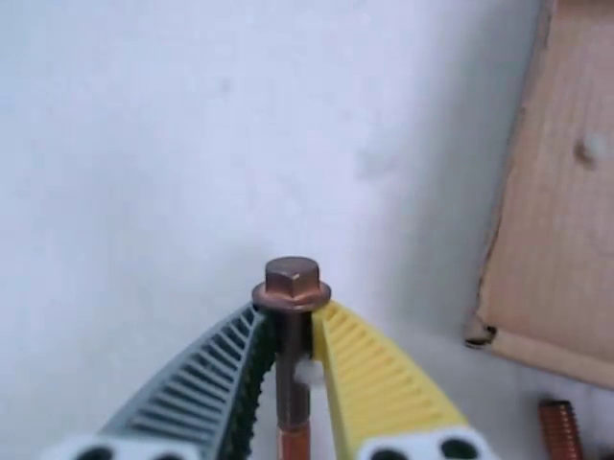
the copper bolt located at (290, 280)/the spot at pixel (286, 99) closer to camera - The copper bolt located at (290, 280).
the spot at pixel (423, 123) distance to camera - 17 centimeters.
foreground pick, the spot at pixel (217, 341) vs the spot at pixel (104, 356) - The spot at pixel (217, 341).
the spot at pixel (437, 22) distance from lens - 19 centimeters.
